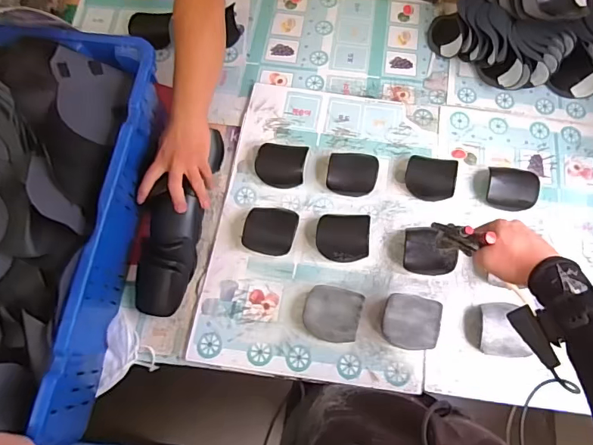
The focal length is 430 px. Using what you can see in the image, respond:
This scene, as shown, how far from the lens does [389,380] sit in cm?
71.4

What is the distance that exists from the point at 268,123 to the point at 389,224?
31.1cm

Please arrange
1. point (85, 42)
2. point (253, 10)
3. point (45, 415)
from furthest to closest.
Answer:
point (253, 10) → point (85, 42) → point (45, 415)

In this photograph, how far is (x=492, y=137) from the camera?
0.80 meters

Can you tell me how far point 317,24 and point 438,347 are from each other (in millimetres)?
709

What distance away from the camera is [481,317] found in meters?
0.70

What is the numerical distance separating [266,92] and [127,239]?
0.38 m

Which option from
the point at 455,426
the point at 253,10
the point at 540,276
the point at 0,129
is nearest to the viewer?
the point at 540,276

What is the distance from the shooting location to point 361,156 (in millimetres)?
784

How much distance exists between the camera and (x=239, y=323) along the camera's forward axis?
0.76 m

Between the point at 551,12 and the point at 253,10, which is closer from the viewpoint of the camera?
the point at 551,12

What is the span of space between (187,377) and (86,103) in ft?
3.50

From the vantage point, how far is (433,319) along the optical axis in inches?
27.09

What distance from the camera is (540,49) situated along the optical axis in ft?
2.52

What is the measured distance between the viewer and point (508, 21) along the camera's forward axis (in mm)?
765

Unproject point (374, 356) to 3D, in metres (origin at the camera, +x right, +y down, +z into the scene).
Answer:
(0.134, 0.220, 0.729)

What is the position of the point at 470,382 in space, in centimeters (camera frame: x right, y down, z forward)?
(28.5, 25.7, 69.5)

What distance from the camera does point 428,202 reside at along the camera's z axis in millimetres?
778

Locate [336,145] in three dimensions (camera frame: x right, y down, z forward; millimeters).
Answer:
(82, -152, 826)

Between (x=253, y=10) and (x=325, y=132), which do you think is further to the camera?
(x=253, y=10)

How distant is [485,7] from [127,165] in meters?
0.73

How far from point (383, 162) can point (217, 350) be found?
0.44m

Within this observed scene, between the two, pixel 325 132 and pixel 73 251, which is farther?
pixel 325 132
